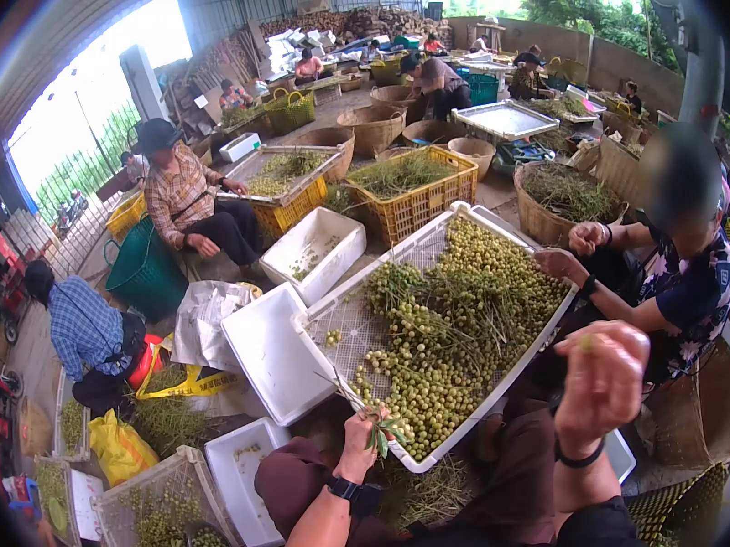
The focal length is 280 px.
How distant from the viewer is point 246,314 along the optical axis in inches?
39.74

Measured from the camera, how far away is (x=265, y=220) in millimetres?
1594

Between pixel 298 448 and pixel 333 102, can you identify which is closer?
pixel 298 448

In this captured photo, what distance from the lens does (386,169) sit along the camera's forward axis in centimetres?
133.7

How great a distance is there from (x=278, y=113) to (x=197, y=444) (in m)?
3.382

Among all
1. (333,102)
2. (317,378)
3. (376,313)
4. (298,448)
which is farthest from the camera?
(333,102)

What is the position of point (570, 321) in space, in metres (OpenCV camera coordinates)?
(0.609, 0.136, 0.655)

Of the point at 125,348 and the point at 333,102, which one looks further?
the point at 333,102

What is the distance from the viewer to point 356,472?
0.398 m

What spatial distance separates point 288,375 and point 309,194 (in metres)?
1.037

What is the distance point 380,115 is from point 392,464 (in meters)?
2.652

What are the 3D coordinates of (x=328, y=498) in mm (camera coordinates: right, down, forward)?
(-67, 377, 355)

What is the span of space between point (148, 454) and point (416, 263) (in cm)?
140.7

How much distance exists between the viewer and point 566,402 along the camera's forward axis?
16.8 cm

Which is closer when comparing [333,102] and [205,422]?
[205,422]

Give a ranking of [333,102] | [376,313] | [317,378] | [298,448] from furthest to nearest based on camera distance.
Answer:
1. [333,102]
2. [317,378]
3. [376,313]
4. [298,448]

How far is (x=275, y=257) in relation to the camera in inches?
52.51

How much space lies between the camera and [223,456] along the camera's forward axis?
2.676 feet

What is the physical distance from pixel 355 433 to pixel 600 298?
0.682 meters

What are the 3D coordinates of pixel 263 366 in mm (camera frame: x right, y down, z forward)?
(-406, 363, 1015)

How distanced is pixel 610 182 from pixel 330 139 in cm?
197.8

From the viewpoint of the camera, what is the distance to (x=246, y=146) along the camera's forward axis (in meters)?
2.910

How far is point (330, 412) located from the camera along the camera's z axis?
1.021 m
